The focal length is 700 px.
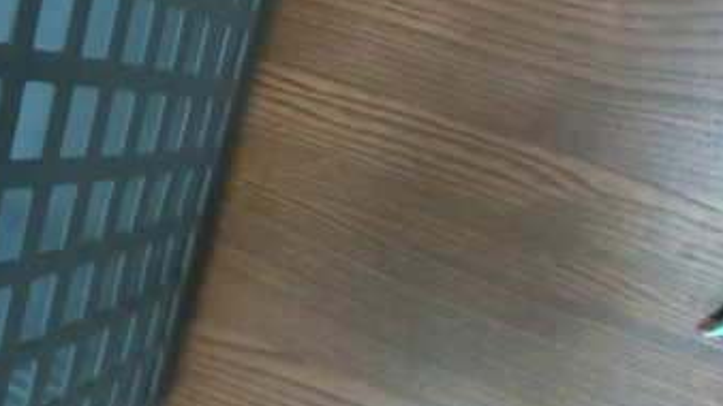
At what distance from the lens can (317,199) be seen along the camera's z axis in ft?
1.337

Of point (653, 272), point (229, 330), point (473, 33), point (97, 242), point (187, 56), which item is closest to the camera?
point (97, 242)

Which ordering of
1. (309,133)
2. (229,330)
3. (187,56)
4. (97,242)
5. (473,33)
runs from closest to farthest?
(97,242) < (187,56) < (473,33) < (309,133) < (229,330)

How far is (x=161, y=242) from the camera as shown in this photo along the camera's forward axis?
0.366 meters

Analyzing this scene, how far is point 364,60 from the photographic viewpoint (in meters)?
0.392

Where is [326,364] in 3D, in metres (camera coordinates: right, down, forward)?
(-0.020, 0.096, 0.414)

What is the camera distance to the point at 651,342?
1.152 ft

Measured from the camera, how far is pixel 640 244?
0.350m

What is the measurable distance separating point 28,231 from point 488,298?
0.228 m

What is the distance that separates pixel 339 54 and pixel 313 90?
25mm

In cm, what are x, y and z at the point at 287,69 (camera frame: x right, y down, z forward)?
(-4.1, -7.6, 40.7)

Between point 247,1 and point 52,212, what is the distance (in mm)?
157

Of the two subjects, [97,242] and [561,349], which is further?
[561,349]

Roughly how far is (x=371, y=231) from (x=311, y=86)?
90 mm

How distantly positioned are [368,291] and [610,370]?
0.462ft

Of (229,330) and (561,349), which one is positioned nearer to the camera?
(561,349)

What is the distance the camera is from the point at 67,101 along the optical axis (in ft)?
0.822

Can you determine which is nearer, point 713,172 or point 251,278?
point 713,172

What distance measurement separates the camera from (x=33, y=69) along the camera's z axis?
0.228 metres

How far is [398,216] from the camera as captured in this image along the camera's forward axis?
39.2 centimetres

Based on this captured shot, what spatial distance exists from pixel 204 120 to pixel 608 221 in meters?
0.216

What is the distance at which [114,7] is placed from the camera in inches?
10.15

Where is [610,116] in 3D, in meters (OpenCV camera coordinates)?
(0.129, -0.045, 0.350)
